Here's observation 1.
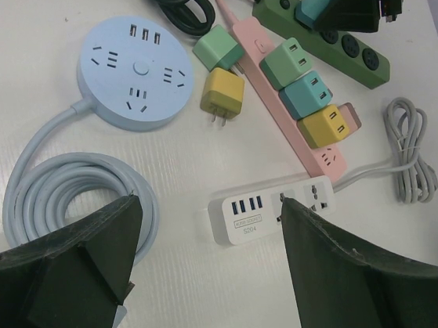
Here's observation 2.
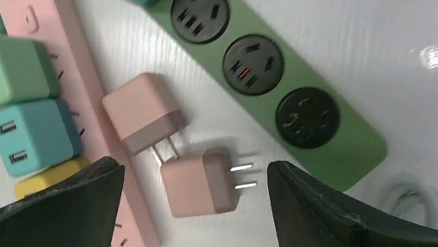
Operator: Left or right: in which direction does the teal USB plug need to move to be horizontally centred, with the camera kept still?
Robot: Right
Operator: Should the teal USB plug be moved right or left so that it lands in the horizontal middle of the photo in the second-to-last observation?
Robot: Left
